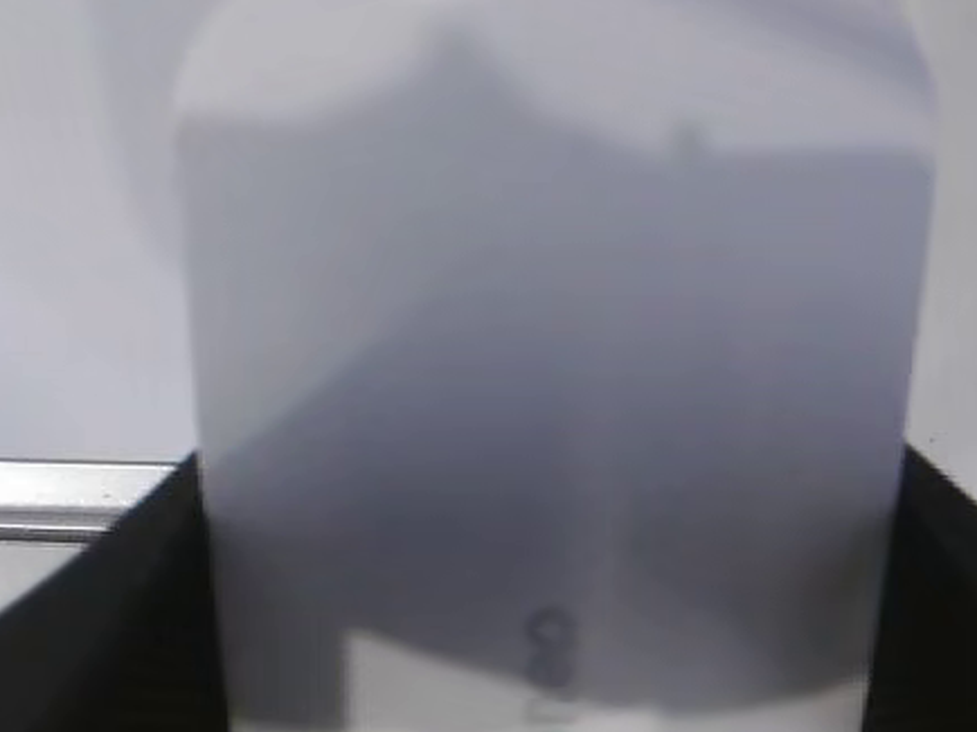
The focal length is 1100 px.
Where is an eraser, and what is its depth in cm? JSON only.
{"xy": [554, 347], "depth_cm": 9.4}
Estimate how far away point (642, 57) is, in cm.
9.0
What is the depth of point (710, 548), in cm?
9.9
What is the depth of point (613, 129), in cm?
9.1
